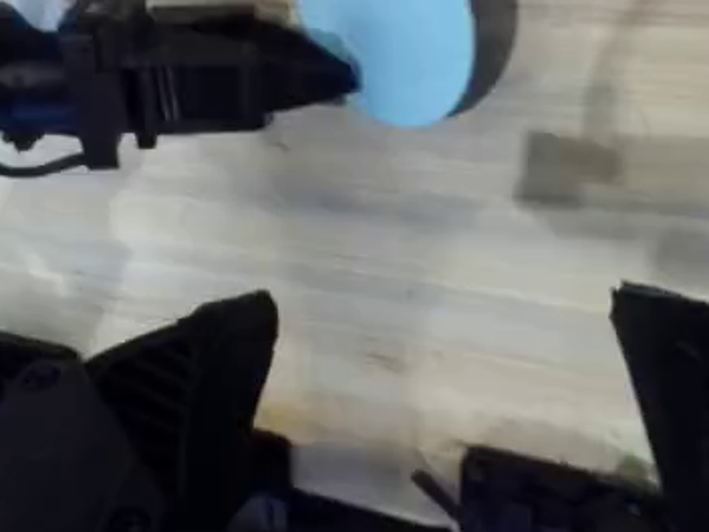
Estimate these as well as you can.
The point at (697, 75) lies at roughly 0.32 metres from the camera.
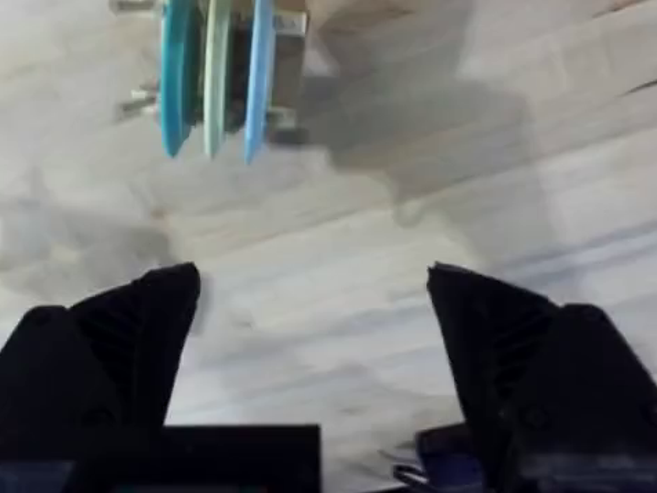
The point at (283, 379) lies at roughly 0.50 metres from the camera.
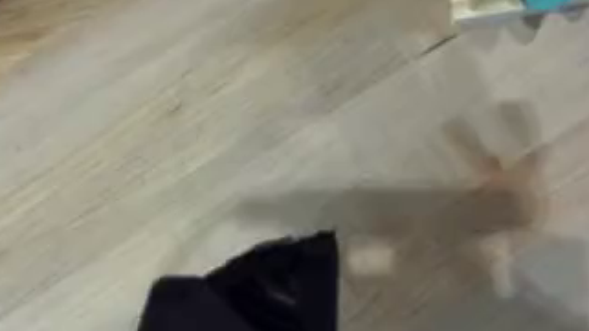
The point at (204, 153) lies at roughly 0.43 metres from the camera.
